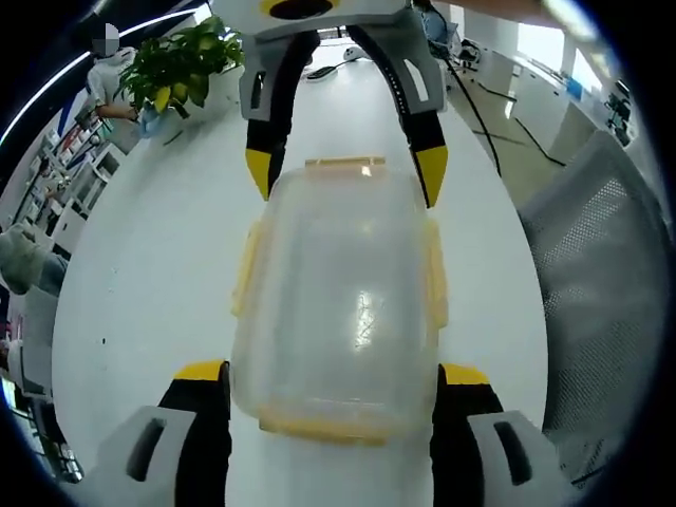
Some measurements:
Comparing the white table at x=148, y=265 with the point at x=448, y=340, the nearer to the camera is the point at x=448, y=340.
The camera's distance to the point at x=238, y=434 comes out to 14 centimetres.
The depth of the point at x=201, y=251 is 23 centimetres.
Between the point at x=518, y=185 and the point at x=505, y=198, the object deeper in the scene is the point at x=518, y=185.
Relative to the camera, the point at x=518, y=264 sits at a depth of 17 centimetres.
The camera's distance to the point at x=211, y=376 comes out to 8 centimetres.
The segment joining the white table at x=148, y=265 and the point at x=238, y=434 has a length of 26 centimetres.
